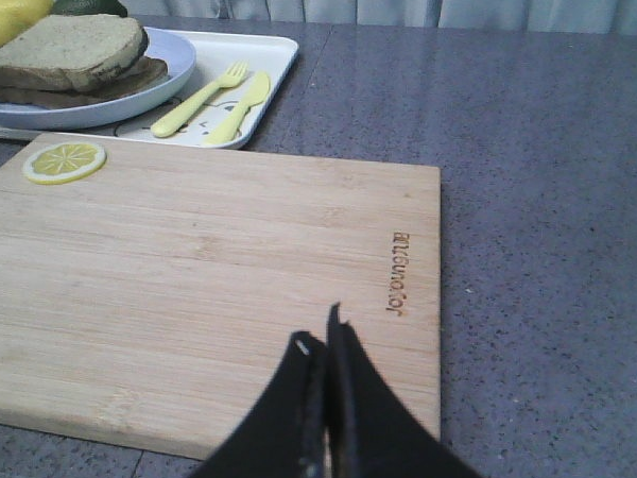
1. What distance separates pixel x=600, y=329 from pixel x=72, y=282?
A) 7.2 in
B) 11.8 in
B) 11.8 in
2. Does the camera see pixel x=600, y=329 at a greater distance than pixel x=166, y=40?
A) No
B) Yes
A) No
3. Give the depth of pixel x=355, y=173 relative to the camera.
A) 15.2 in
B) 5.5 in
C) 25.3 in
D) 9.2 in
A) 15.2 in
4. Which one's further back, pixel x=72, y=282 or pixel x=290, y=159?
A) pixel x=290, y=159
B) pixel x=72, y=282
A) pixel x=290, y=159
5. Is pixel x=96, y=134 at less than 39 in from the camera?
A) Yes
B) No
A) Yes
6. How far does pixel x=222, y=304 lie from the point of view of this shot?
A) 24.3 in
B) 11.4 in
B) 11.4 in
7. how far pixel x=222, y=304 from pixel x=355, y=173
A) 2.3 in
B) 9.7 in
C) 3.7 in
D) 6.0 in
D) 6.0 in
